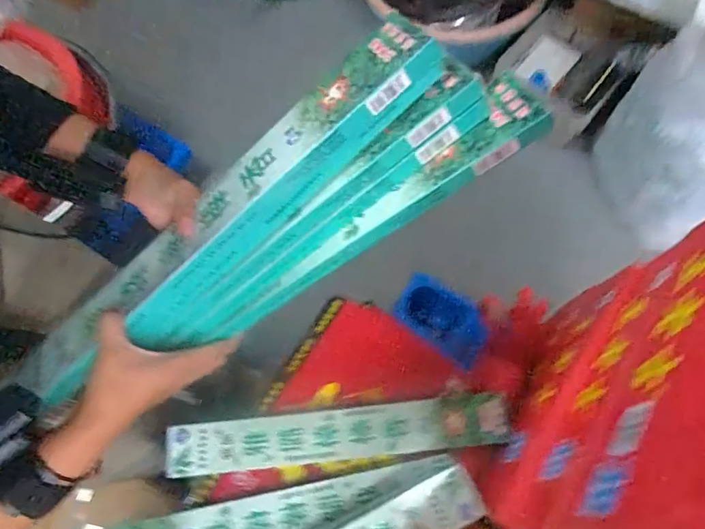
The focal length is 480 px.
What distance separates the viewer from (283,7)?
1.706 m

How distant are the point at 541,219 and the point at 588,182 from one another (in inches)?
7.18

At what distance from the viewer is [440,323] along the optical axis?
1.005 meters

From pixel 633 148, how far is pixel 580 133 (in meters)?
0.167

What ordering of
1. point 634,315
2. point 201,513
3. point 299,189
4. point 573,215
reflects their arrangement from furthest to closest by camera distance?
point 573,215 → point 201,513 → point 634,315 → point 299,189

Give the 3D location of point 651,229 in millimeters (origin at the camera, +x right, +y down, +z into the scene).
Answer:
(765, -90, 1230)

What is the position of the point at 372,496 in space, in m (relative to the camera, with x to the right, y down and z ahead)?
(0.028, 0.323, 0.668)

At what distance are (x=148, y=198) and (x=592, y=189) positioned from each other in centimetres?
123.1

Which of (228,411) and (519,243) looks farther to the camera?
(519,243)

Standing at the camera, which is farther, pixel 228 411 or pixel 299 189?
pixel 228 411

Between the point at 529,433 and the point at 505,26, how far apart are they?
1.305 m

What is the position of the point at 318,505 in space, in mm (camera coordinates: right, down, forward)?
(-47, 336, 671)

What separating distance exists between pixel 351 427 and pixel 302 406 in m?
0.080

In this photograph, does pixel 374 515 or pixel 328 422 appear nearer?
pixel 374 515

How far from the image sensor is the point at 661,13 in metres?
1.090

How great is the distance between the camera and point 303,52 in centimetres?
180.9

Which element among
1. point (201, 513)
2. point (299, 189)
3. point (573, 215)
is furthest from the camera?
point (573, 215)

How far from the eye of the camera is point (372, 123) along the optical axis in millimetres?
351

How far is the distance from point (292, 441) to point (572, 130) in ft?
3.620

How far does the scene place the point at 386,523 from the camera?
619 millimetres

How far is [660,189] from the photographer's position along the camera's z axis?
3.794 ft

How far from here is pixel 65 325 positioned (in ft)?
1.451

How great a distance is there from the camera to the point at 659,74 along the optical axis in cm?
106.2
